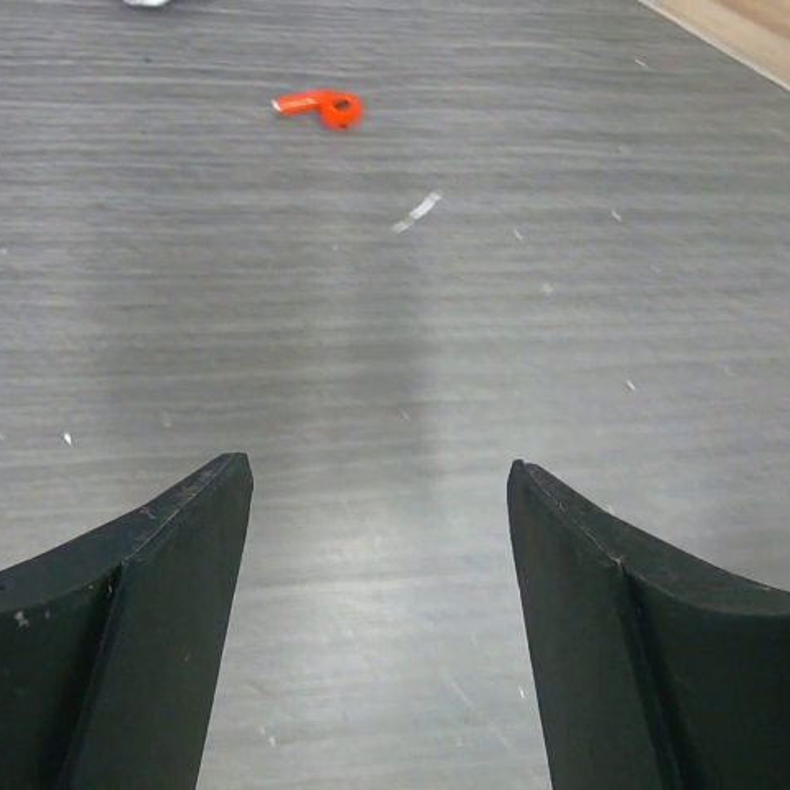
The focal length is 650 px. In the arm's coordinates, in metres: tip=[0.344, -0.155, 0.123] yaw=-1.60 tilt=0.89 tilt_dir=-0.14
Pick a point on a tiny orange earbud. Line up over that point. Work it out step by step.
Tiny orange earbud: pixel (339, 107)
Going straight down, the gripper lands at: (341, 439)
Error right in the picture ~ -0.003 m
Error up in the picture ~ 0.126 m
Picture right, in the arm's axes = (cos(yaw), sin(yaw)) = (cos(-1.60), sin(-1.60)) = (-0.029, -1.000)
Picture up, in the arm's axes = (-sin(yaw), cos(yaw)) = (1.000, -0.029)
Move = error right * picture right + error up * picture up = -0.003 * (-0.029, -1.000) + 0.126 * (1.000, -0.029) = (0.126, -0.001) m
Target = tip + move = (0.344, -0.155) + (0.126, -0.001) = (0.470, -0.156) m
Distance to move = sqrt(0.126**2 + (-0.001)**2) = 0.126 m
Lined up before the move (within 0.02 m)? 0.126 >= 0.02, so no
